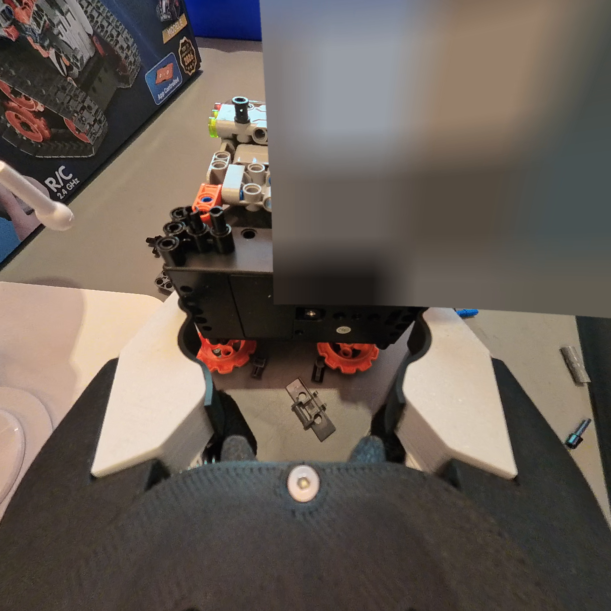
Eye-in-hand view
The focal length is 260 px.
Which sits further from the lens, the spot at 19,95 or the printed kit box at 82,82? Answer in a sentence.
Checking the printed kit box at 82,82 against the spot at 19,95, the farther from the camera turns out to be the printed kit box at 82,82.
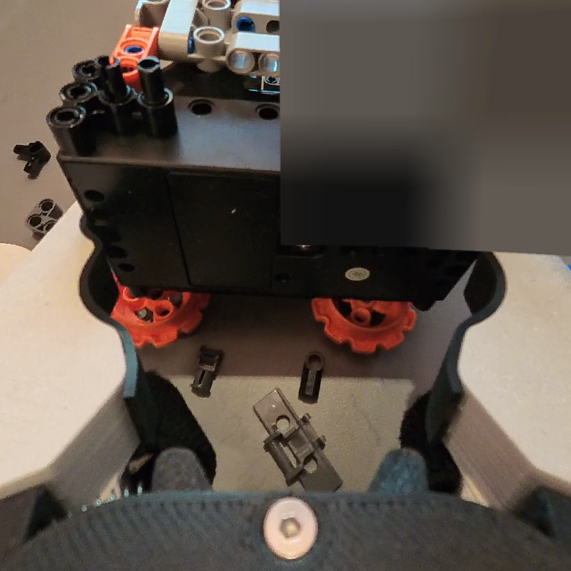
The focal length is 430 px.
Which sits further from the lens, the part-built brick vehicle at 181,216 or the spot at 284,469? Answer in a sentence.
Checking the spot at 284,469 against the part-built brick vehicle at 181,216, the farther from the camera turns out to be the spot at 284,469.
